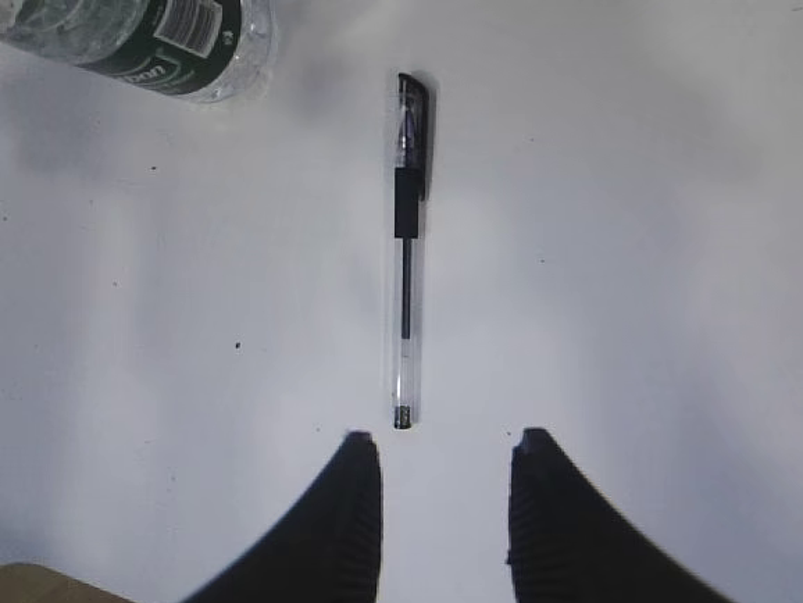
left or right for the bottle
Left, no doubt.
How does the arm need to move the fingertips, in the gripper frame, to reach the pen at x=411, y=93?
Go 0.8 centimetres left, 3.6 centimetres up and 19.7 centimetres forward.
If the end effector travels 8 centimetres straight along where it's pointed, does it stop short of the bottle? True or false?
True
